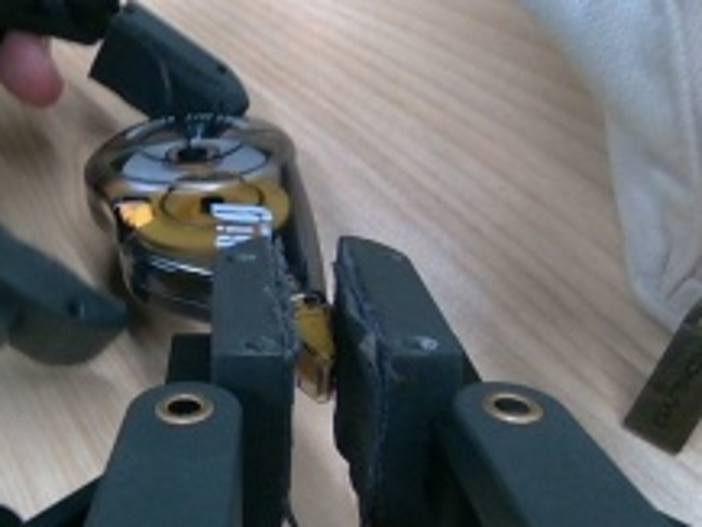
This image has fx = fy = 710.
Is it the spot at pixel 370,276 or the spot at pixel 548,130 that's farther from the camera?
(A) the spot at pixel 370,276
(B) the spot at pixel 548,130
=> (B) the spot at pixel 548,130
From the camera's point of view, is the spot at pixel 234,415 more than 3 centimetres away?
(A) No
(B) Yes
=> (B) Yes
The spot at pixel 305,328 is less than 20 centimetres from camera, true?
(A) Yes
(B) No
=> (A) Yes
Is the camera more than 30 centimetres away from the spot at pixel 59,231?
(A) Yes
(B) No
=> (B) No
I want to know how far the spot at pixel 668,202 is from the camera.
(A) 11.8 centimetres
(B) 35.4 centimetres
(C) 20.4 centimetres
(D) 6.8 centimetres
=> (A) 11.8 centimetres
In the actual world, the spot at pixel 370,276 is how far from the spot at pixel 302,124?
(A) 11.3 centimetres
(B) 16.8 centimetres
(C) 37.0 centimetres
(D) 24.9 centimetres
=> (A) 11.3 centimetres
